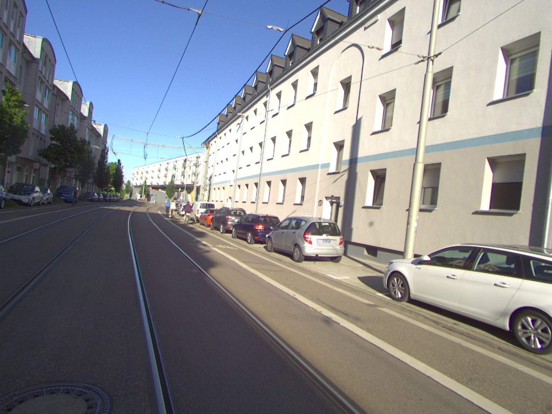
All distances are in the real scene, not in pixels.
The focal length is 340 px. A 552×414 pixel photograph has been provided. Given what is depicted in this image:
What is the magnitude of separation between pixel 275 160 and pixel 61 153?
1004 inches

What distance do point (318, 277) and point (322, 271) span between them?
90 cm

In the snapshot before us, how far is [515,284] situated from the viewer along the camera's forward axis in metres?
5.49

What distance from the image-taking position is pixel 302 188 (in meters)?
20.5

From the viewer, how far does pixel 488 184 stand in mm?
10015

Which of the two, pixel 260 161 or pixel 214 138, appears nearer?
pixel 260 161

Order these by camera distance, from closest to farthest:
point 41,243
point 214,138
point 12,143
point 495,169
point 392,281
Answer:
point 392,281 < point 41,243 < point 495,169 < point 12,143 < point 214,138

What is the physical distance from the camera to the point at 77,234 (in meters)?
11.6

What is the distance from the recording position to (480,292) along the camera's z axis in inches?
233

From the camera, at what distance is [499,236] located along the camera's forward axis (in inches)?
370

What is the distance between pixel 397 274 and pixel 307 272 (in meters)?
3.48

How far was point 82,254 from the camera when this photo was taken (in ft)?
25.9

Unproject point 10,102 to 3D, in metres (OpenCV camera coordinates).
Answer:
(-17.34, -6.56, 21.87)

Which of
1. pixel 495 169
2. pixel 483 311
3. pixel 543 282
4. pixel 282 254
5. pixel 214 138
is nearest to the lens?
pixel 543 282

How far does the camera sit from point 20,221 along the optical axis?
44.8 feet

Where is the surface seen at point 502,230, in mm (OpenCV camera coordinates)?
(6071, 603, 9326)

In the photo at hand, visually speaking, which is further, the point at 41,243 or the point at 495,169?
the point at 495,169

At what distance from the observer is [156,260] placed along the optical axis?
8.47 meters

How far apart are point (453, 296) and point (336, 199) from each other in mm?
10809

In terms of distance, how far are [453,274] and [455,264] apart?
0.22 metres

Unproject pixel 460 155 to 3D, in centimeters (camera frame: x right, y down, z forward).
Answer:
(568, -152, 1075)

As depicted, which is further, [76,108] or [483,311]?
[76,108]

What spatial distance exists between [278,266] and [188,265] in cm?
323
